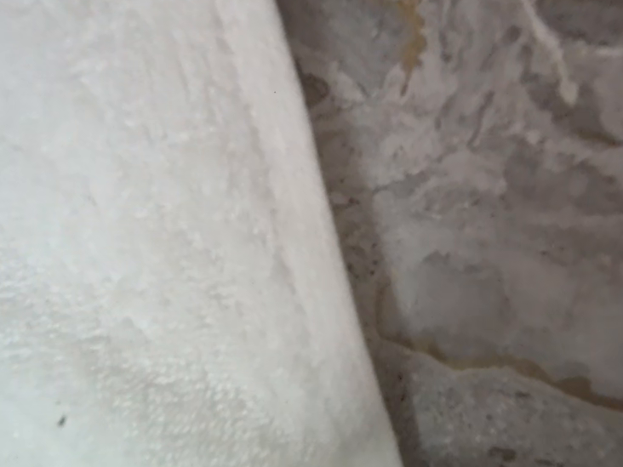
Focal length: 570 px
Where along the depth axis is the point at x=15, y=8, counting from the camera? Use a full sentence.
The camera is separated from the point at x=15, y=8 by 91mm.
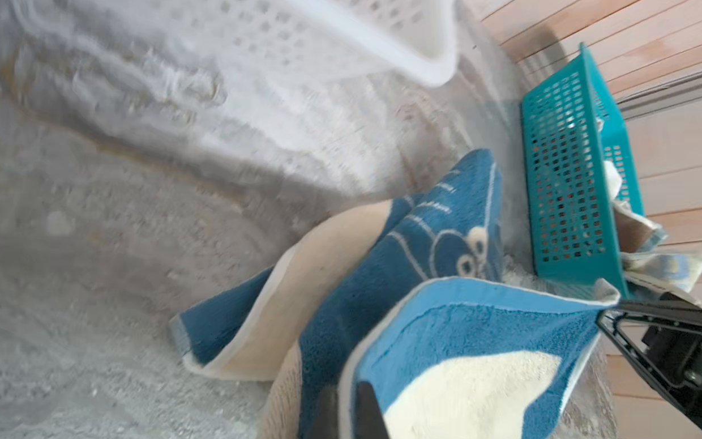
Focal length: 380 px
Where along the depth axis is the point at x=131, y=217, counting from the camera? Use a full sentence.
The camera is separated from the point at x=131, y=217 by 181mm.
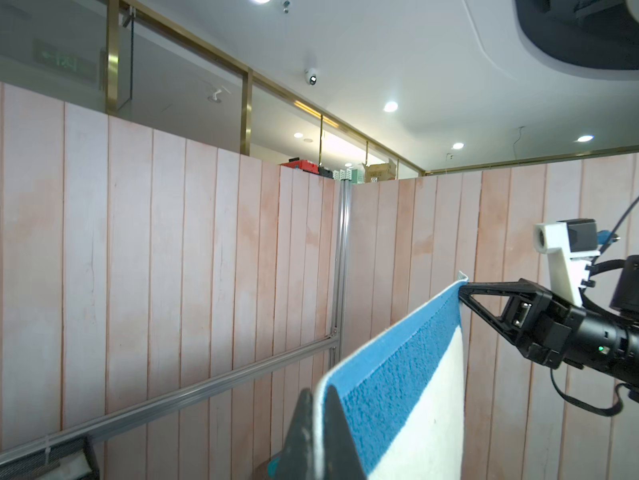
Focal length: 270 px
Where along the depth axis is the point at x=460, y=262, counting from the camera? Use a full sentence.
The camera is separated from the point at x=460, y=262 by 778mm.
